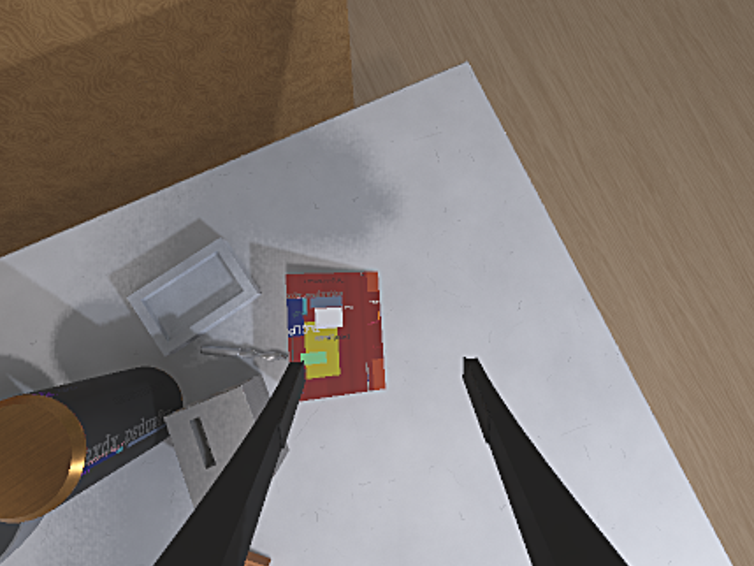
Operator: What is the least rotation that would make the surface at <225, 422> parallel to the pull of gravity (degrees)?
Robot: 90 deg.
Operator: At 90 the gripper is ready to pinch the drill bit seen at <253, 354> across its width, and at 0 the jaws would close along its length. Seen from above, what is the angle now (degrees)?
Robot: 7 deg.
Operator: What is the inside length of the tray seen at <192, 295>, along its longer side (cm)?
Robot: 7.3 centimetres.
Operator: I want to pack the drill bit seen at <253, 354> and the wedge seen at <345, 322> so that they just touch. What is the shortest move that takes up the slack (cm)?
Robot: 0.6 centimetres.
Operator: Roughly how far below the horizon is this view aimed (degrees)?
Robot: 85 deg.
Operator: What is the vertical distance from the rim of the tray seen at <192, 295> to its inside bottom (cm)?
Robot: 0.8 centimetres.
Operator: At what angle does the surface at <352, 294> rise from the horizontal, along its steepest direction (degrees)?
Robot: 18 deg.
